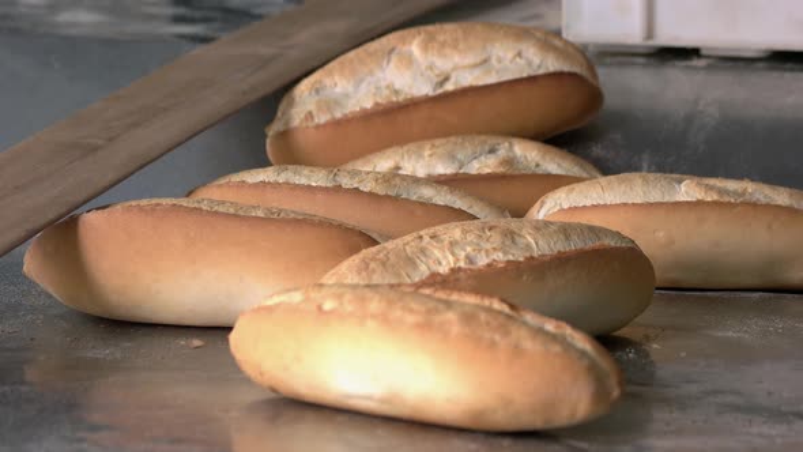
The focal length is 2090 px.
The freshly baked bread near x=425, y=357 measures 0.08 m across.
Seen from the camera, the freshly baked bread near x=425, y=357 lies at a depth of 1.28 m.
